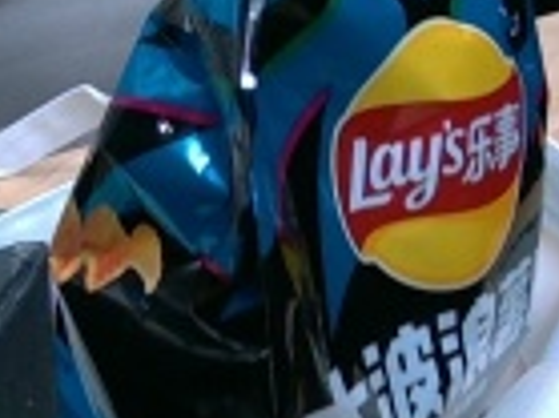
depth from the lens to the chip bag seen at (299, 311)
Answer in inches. Looks like 6.5 in.
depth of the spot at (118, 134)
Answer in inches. Looks like 6.8 in.
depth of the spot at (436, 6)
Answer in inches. Looks like 7.2 in.
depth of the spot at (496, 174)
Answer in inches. Looks like 7.6 in.
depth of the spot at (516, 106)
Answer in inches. Looks like 7.9 in.
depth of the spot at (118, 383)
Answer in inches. Looks like 6.7 in.
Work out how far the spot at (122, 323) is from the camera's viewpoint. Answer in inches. 6.6 in, roughly.
